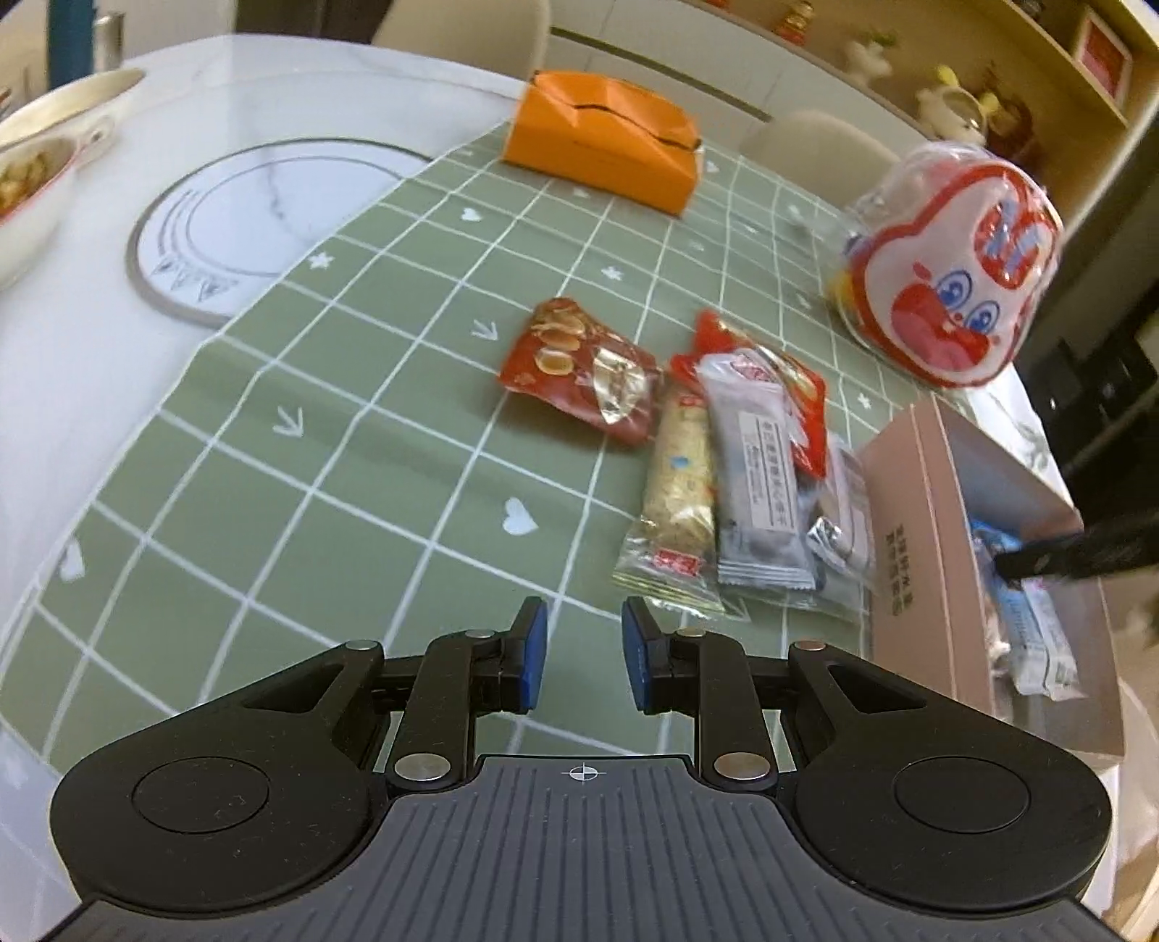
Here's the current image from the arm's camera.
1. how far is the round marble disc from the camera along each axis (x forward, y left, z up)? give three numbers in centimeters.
(25.8, 19.6, 15.3)
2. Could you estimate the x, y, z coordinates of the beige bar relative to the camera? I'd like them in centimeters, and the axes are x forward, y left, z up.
(21.0, -3.9, -0.8)
